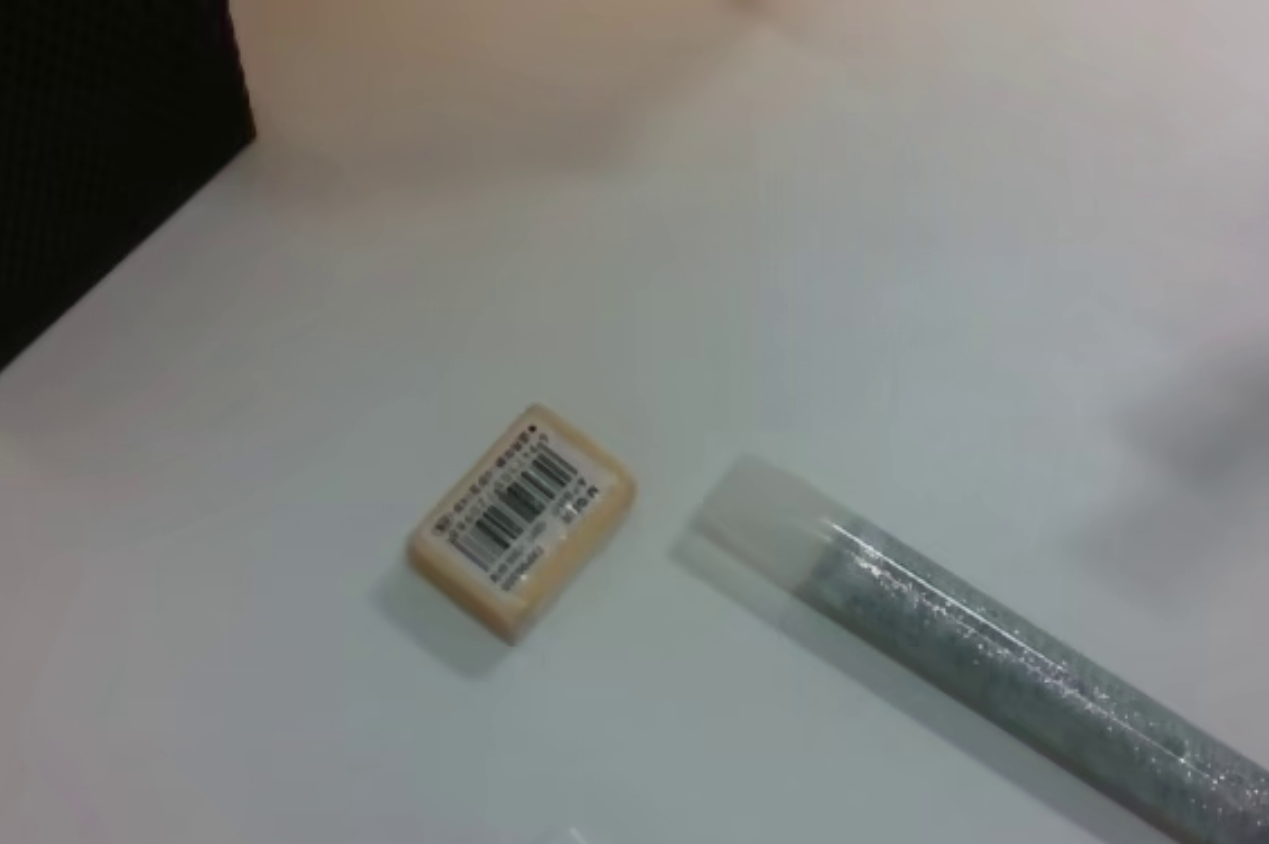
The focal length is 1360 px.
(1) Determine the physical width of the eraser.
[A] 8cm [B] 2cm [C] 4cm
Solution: [B]
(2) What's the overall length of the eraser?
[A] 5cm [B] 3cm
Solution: [B]
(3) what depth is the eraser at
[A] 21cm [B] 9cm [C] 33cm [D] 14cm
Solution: [A]
